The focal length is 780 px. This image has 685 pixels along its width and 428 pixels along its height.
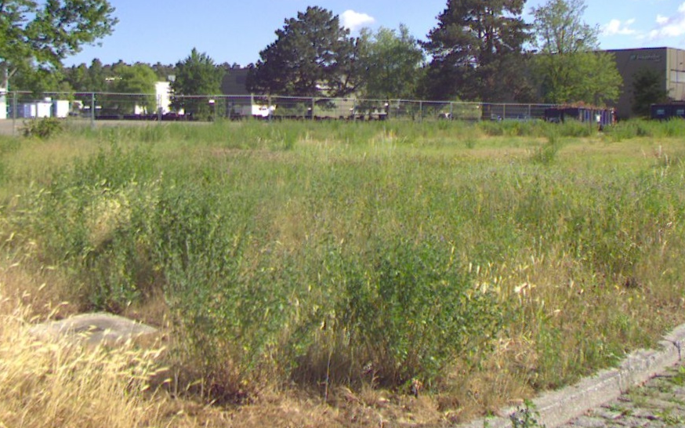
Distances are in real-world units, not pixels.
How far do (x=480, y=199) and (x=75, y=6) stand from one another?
2157cm

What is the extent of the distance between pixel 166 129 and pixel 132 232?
22170mm

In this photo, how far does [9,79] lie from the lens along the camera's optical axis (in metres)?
25.2

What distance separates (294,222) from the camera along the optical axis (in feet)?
28.1

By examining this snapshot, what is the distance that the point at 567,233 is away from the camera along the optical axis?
7825 millimetres

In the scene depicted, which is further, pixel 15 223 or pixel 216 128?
pixel 216 128

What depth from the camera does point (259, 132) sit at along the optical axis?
3136 centimetres

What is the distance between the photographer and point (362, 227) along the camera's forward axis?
8.51 meters

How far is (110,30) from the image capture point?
87.1ft

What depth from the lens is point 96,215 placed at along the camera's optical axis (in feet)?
24.7

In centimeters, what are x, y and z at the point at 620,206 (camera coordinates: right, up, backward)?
(274, 10, -823)

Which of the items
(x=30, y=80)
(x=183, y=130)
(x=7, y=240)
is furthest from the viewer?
(x=183, y=130)

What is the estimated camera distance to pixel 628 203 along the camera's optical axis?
860 cm

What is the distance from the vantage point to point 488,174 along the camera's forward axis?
1195 centimetres

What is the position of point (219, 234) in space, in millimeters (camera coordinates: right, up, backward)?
(-1140, -180, -7089)

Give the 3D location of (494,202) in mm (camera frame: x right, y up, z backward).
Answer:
(1538, 133, -8336)

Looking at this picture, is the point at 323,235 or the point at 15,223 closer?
the point at 15,223

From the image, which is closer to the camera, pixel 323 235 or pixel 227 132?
pixel 323 235

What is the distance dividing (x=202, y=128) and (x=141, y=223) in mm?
24940

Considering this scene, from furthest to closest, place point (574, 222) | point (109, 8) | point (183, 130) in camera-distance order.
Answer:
point (183, 130), point (109, 8), point (574, 222)

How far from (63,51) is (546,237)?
79.9 ft

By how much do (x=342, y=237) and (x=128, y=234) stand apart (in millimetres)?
2253

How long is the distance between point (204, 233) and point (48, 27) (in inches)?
738
